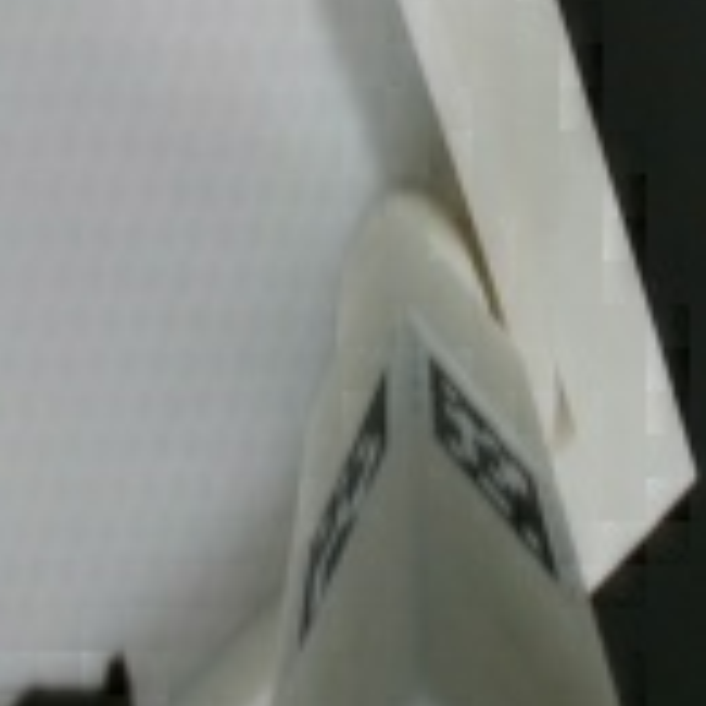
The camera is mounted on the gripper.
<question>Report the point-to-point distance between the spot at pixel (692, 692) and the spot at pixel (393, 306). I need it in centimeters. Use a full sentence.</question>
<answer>The distance from the spot at pixel (692, 692) to the spot at pixel (393, 306) is 12.9 cm.</answer>
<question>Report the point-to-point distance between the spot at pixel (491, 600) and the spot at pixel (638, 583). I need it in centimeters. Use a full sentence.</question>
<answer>The distance from the spot at pixel (491, 600) to the spot at pixel (638, 583) is 14.5 cm.</answer>
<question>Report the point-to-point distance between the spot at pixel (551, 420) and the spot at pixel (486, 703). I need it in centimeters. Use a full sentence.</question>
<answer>The distance from the spot at pixel (551, 420) to the spot at pixel (486, 703) is 11.2 cm.</answer>
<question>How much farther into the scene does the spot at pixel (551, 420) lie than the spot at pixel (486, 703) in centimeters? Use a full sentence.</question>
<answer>Behind the spot at pixel (486, 703), at a greater camera distance, sits the spot at pixel (551, 420), by 10.7 cm.</answer>
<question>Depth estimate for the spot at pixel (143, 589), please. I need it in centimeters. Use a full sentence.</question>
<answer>The range from the camera to the spot at pixel (143, 589) is 21.8 cm.</answer>
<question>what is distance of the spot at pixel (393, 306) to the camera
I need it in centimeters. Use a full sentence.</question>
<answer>The spot at pixel (393, 306) lies at roughly 14.4 cm from the camera.</answer>
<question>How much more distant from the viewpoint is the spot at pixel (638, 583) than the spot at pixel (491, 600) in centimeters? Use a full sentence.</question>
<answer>The spot at pixel (638, 583) sits deeper in the scene than the spot at pixel (491, 600), by 13.0 cm.</answer>
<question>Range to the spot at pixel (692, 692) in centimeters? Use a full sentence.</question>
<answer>In this image, the depth of the spot at pixel (692, 692) is roughly 22.4 cm.</answer>
